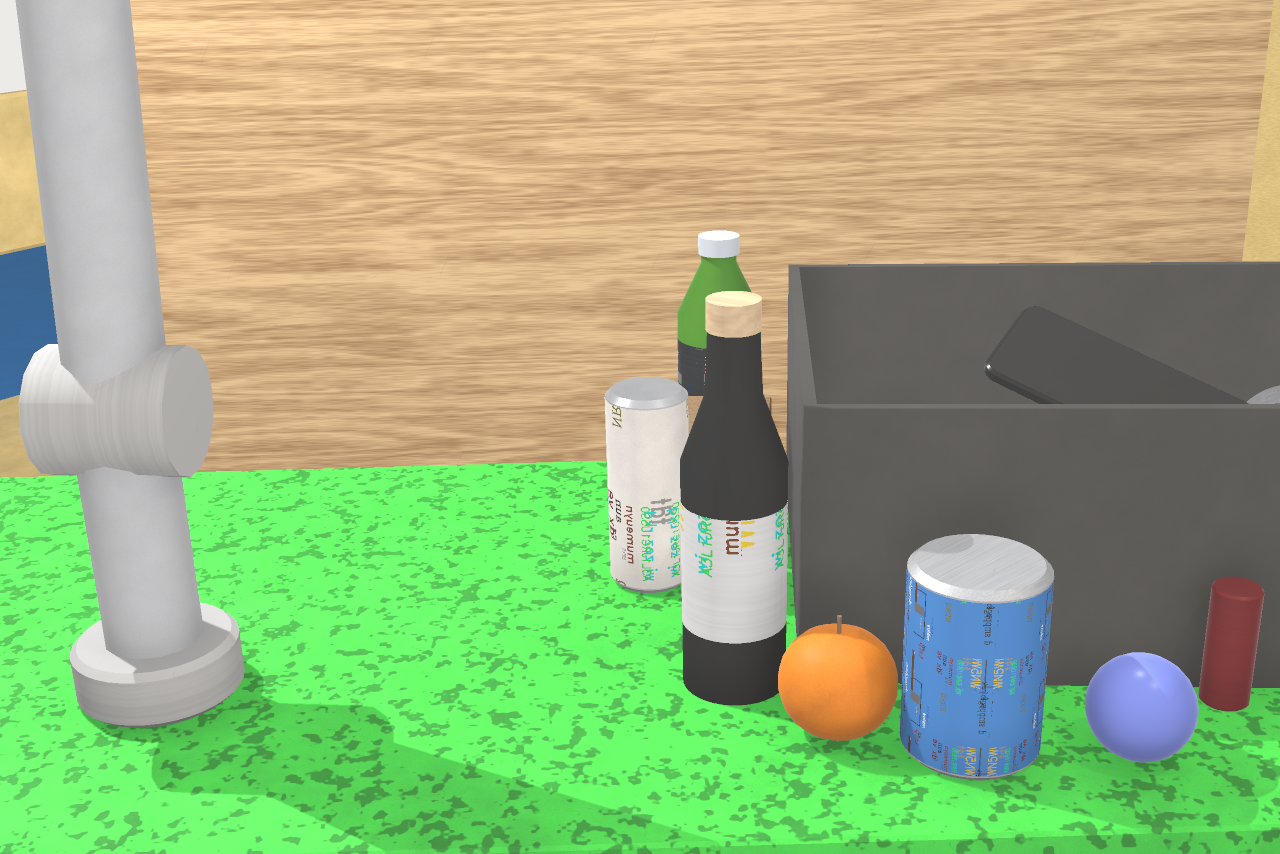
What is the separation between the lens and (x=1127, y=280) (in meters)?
1.088

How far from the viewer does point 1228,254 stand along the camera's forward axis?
4.835 ft

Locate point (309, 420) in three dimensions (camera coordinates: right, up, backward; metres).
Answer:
(-0.329, 0.006, -1.520)

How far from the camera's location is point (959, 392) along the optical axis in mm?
1126

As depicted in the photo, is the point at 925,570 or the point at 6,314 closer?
the point at 925,570

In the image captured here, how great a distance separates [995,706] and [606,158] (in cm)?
79.5

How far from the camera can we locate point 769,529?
834mm

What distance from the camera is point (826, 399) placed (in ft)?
3.723

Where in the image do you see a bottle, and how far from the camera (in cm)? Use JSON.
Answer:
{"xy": [733, 518], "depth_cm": 82.5}

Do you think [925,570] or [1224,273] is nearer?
[925,570]

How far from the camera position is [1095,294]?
3.587ft

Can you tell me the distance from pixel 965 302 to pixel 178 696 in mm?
602

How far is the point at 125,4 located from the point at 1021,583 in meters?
0.538

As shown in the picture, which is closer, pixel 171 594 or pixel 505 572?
pixel 171 594

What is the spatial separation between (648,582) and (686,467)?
0.584ft

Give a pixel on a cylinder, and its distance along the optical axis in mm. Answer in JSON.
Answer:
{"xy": [1231, 643], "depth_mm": 833}

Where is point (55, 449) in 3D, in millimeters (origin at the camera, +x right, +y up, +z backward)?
(-311, -12, -812)

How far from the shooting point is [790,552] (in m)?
1.050

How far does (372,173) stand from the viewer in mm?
1432
